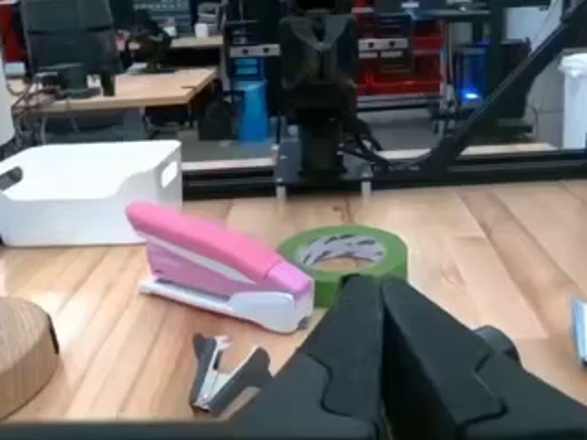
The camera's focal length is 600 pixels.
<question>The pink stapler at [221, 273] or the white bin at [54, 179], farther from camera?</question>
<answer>white bin</answer>
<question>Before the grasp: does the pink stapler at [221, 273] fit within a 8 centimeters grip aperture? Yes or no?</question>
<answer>yes</answer>
